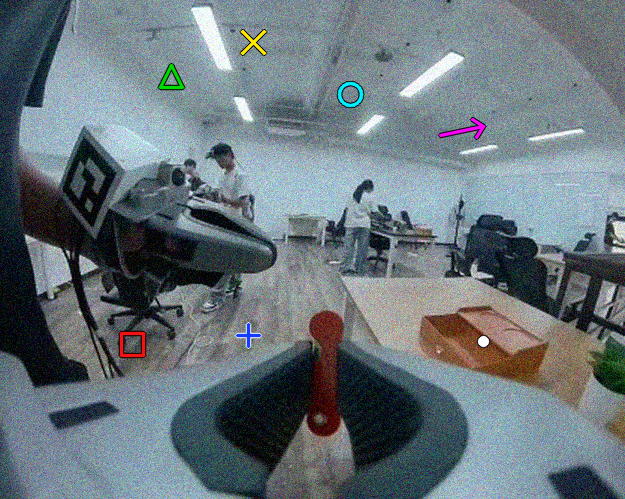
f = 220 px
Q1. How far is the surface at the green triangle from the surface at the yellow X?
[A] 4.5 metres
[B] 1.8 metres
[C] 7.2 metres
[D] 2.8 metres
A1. B

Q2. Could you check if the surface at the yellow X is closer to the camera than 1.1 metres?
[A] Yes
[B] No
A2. B

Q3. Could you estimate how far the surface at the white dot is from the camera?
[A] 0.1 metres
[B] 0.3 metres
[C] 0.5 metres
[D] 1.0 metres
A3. C

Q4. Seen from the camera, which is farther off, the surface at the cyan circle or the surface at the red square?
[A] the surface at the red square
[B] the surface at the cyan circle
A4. B

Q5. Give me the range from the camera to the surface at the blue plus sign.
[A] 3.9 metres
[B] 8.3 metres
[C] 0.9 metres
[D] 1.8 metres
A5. D

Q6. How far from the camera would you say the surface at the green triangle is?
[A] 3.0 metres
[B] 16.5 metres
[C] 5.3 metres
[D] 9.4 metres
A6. A

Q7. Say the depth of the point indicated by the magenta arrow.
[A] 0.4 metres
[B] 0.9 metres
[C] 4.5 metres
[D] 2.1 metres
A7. C

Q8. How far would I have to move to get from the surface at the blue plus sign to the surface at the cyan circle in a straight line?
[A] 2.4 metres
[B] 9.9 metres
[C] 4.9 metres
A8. C

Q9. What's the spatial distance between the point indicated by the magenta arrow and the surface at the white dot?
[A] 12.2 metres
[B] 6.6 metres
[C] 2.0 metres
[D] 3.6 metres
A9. B

